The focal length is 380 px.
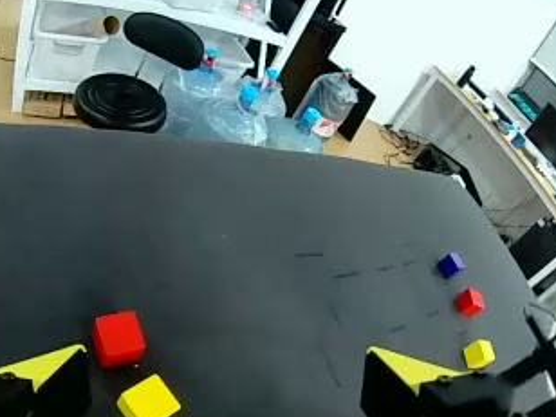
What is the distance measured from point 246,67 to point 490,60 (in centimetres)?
223.3

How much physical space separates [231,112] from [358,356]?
107.3 cm

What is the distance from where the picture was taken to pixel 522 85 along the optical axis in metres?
2.779

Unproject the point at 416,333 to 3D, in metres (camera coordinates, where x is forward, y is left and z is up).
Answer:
(0.437, -0.176, -0.153)

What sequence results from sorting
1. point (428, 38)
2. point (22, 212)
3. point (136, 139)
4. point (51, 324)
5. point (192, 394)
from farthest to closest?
1. point (428, 38)
2. point (136, 139)
3. point (22, 212)
4. point (192, 394)
5. point (51, 324)

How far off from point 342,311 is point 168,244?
0.198 m

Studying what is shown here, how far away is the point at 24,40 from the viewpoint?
1.095 metres

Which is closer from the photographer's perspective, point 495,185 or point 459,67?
point 459,67

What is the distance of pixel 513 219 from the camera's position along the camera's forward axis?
2.788 metres

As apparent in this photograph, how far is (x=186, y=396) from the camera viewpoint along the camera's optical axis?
25.7 cm

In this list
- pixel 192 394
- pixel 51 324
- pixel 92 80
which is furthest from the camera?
pixel 92 80

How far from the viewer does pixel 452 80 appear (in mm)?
2442

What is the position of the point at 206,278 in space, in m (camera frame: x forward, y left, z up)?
(0.342, 0.065, -0.065)

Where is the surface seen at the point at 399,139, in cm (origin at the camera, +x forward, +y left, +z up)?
(301.5, -102.1, 56.3)

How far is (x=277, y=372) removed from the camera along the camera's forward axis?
31.0cm

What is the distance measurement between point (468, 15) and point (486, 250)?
236.7 cm

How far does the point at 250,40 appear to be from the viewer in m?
1.843

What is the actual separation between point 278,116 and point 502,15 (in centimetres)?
226.2

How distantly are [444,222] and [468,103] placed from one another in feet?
6.819

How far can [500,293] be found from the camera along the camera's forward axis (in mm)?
639

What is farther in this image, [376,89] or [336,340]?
[376,89]

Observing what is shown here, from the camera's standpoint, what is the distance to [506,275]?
0.707 metres

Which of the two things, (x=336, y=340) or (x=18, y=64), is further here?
(x=18, y=64)
